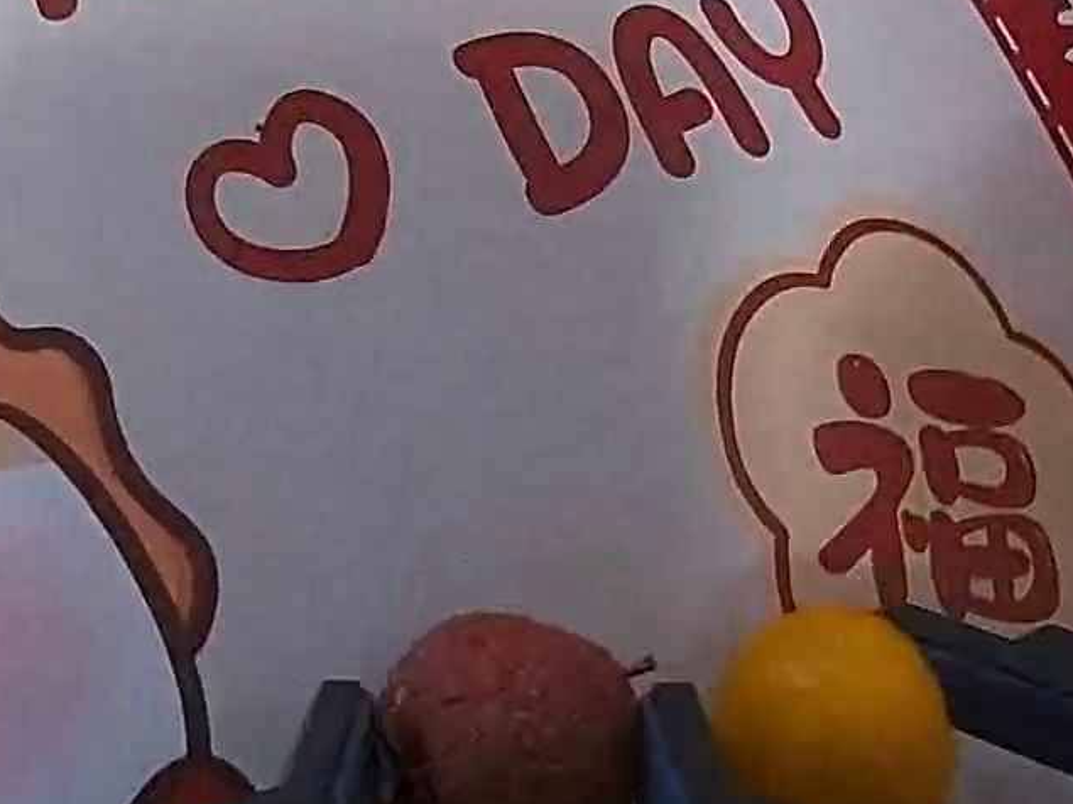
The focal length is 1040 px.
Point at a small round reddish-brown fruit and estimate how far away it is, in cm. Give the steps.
Location: (509, 715)
Edge pixels: (431, 799), (624, 671)
Apparent size = √((624 - 431)² + (799 - 671)²) = 232 px
Actual size ≈ 2.6 cm
Depth = focal length × actual size / apparent size = 1040 × 2.6 / 232 = 11.7 cm
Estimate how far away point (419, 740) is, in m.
0.11
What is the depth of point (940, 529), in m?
0.16
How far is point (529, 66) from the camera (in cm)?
15.5
